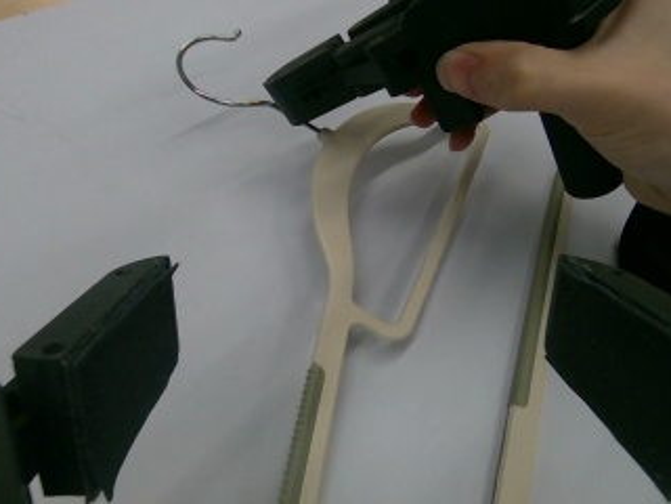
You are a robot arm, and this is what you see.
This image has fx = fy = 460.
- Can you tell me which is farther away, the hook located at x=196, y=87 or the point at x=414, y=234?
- The hook located at x=196, y=87.
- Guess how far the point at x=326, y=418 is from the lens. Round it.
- 6 in.
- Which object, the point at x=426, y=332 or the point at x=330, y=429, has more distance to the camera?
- The point at x=426, y=332.
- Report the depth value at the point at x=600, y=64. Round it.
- 6 in.
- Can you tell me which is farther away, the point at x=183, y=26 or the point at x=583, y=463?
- The point at x=183, y=26.
